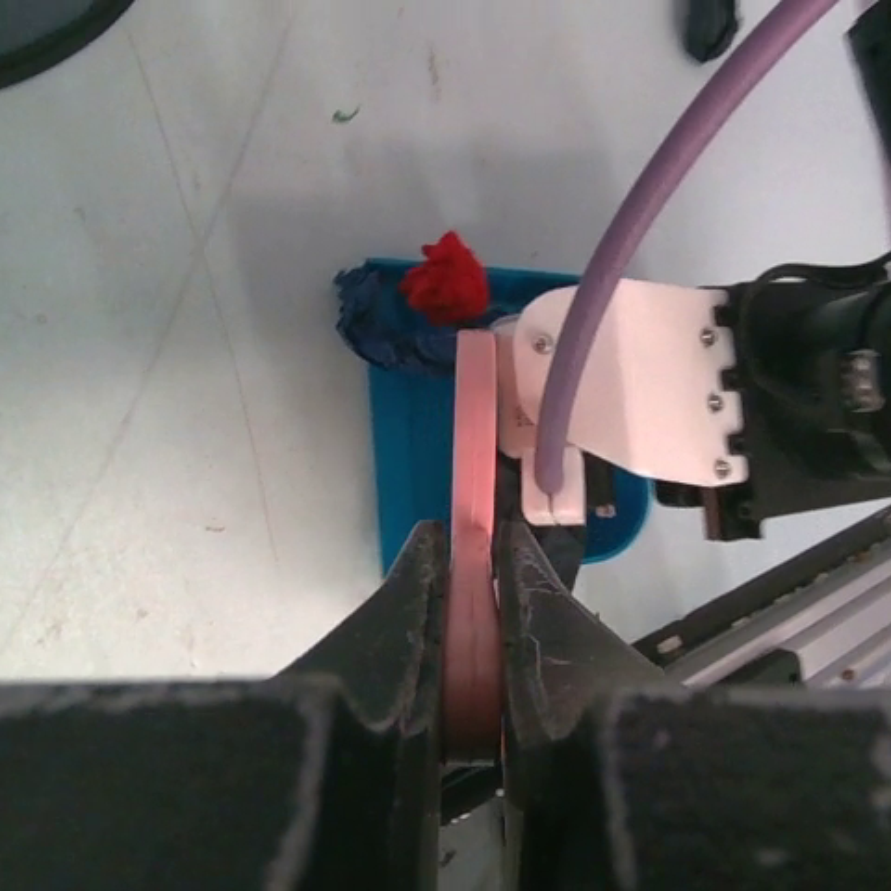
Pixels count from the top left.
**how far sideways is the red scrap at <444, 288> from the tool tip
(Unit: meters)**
0.014 m to the left or so.

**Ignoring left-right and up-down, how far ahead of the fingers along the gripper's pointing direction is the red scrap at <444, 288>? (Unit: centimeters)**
The red scrap at <444, 288> is 14.1 cm ahead.

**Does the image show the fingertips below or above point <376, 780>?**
In the image, the fingertips are above point <376, 780>.

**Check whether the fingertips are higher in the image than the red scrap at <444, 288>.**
No.

